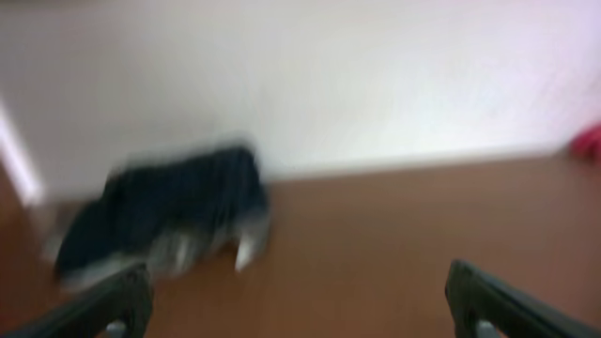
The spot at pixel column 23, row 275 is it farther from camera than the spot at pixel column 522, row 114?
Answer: no
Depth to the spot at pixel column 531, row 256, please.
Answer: Looks like 36.9 centimetres.
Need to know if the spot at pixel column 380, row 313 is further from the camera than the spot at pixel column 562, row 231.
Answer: no
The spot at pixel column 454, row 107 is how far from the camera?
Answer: Maybe 60.1 centimetres.
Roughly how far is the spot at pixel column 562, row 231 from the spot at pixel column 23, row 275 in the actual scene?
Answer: ~74.4 centimetres
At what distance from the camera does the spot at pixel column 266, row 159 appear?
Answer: The spot at pixel column 266, row 159 sits about 62.9 centimetres away.
